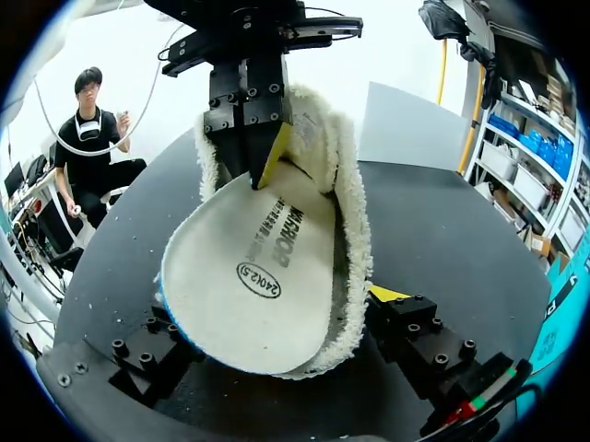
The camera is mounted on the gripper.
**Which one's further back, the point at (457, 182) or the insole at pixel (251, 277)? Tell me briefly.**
The point at (457, 182) lies farther out.

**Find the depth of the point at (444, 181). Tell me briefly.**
Its depth is about 29.4 cm.

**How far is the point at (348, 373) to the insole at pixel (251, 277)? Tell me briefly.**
Close to 8.2 cm.

